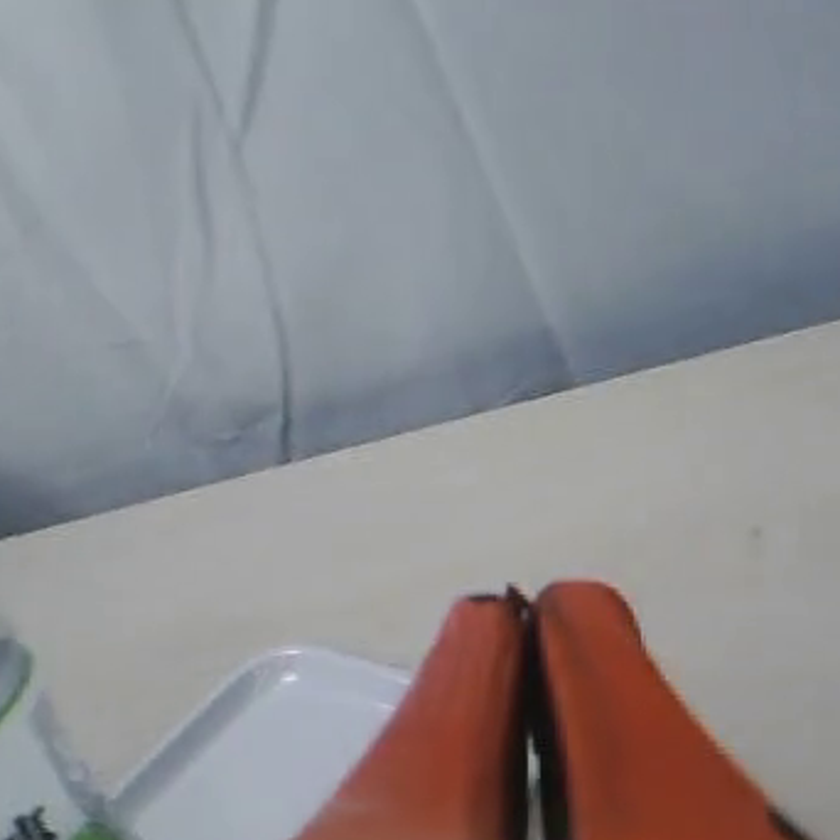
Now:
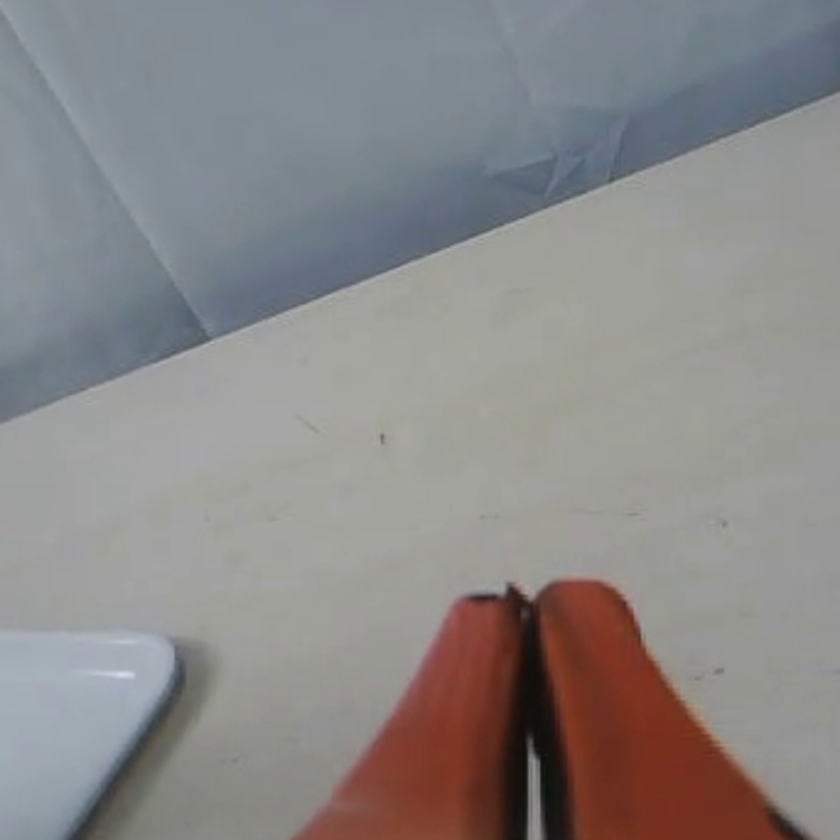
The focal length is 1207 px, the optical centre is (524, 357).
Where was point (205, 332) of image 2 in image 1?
[570, 377]
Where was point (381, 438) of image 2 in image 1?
[755, 534]
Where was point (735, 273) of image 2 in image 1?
out of view
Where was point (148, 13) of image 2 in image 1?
[562, 70]
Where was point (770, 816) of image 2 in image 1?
on the gripper
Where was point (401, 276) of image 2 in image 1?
[778, 350]
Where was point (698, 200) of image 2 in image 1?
out of view
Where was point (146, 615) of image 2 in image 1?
hidden
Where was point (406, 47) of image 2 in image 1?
[811, 116]
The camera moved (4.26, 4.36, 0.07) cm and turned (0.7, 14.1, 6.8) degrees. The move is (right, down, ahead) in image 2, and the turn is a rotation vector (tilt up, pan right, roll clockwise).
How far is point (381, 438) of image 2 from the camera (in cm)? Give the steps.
Match in image 1: (755, 534)
Lens distortion: small
With the camera's turn undone = (755, 534) rotated by (-0.7, -14.1, -6.8) degrees = (476, 535)
Parallax in y = 535 - 438 = 97 px
Pixels from centre = 535 - 357 = 178 px
Depth = (focal length * move down - pixels from centre * move ahead) / parallax = (1207 * 4.36 - 178 * 0.07) / 97 = (5262.52 - 12.46) / 97 = 5250.06 / 97 = 54.1 cm
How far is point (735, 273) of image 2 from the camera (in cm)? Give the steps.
Match in image 1: out of view, so can't triangulate
Estimated depth ~ 55.8 cm
